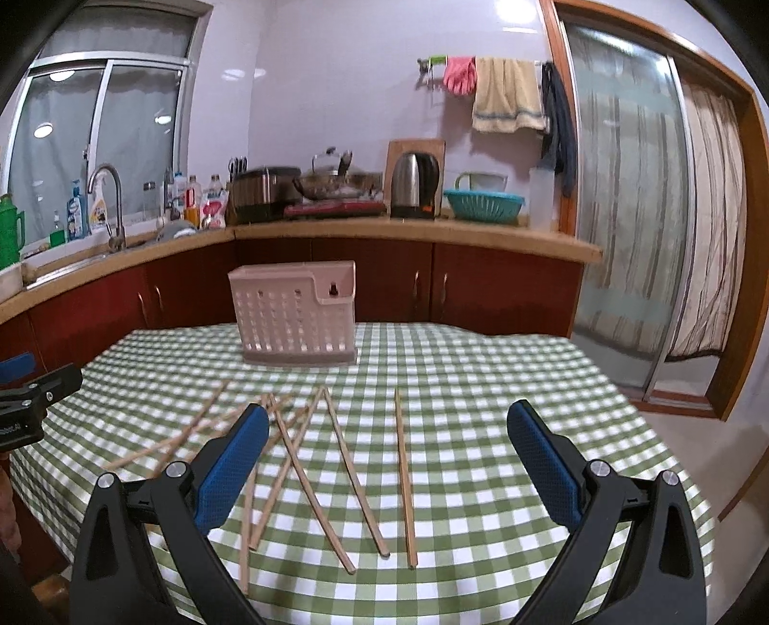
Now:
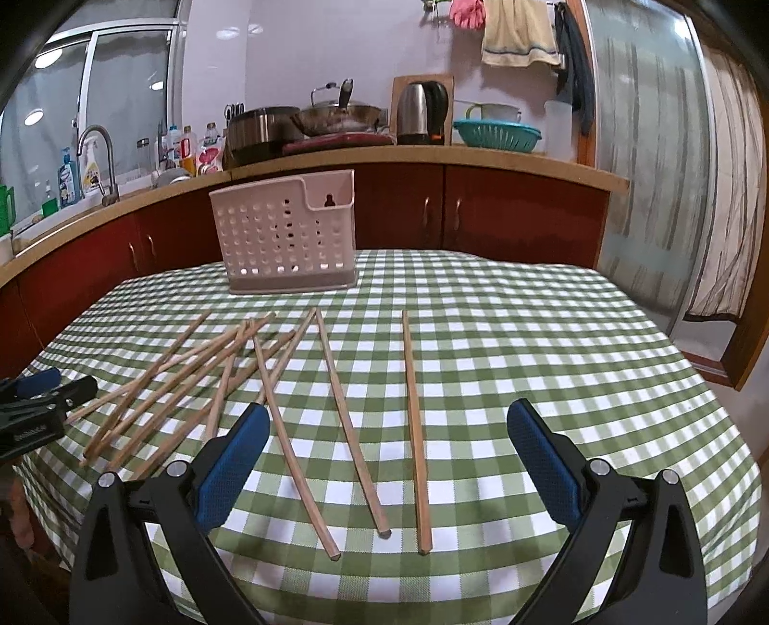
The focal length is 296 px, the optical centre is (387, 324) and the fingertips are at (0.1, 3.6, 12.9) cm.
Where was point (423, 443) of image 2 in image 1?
[411, 496]
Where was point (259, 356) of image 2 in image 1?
[281, 426]
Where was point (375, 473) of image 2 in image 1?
[377, 516]
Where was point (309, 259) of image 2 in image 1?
[316, 341]
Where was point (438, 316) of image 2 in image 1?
[423, 394]
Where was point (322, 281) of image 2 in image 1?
[326, 359]
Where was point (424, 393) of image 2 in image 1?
[412, 460]
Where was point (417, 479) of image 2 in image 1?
[407, 520]
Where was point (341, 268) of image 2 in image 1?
[344, 350]
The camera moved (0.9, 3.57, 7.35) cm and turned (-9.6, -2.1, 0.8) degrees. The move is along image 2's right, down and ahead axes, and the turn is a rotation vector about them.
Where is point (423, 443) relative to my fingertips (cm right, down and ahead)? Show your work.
In image 1: (411, 496)
Lens distortion: too large to triangulate
Depth ≈ 17.3 cm
Right of the camera ≈ 2.3 cm
Down from the camera ≈ 7.4 cm
Offset = (right, down, depth) - fingertips = (2.3, 7.4, 17.3) - (0.1, 3.6, 12.9) = (2.2, 3.8, 4.4) cm
Between the fingers? no
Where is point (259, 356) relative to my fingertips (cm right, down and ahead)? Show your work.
In image 1: (281, 426)
Lens distortion: small
With the camera's turn undone = (281, 426) rotated by (9.6, 2.1, -0.8) degrees = (298, 374)
Parallax in x = 298 - 259 = 39 px
Pixels from centre = 298 - 387 = -89 px
Depth = (focal length × move right - pixels from centre × move ahead) / parallax = (296 × 0.9 - (-89) × 7.35) / 39 = (266.4 - (-654.15)) / 39 = 920.55 / 39 = 23.6 cm
Right of the camera ≈ -10.9 cm
Down from the camera ≈ 2.7 cm
Offset = (right, down, depth) - fingertips = (-10.9, 2.7, 23.6) - (0.1, 3.6, 12.9) = (-11.0, -0.9, 10.7) cm
Between the fingers? no
